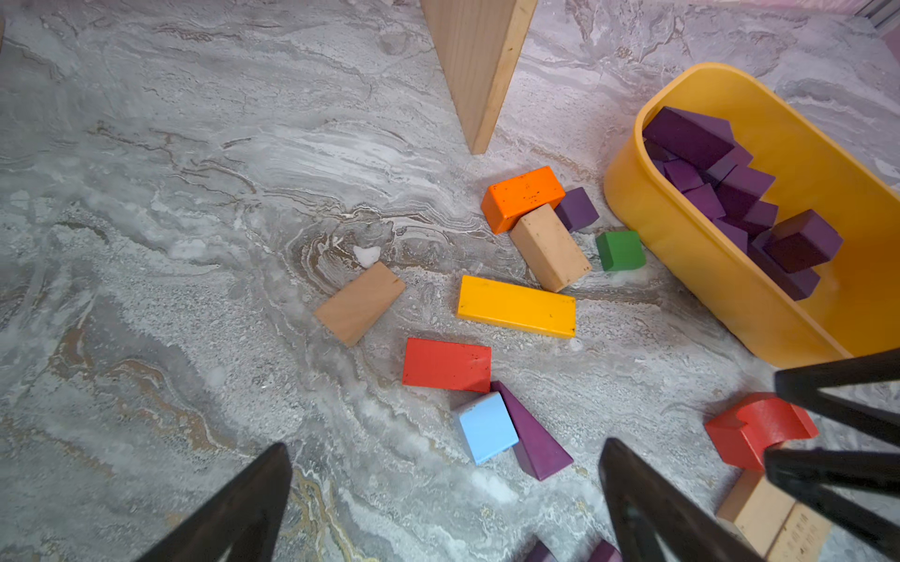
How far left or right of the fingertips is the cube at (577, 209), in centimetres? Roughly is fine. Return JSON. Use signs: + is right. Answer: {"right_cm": 11}
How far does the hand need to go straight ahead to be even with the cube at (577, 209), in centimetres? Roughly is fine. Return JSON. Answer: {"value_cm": 21}
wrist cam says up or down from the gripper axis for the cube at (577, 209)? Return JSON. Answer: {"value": "up"}
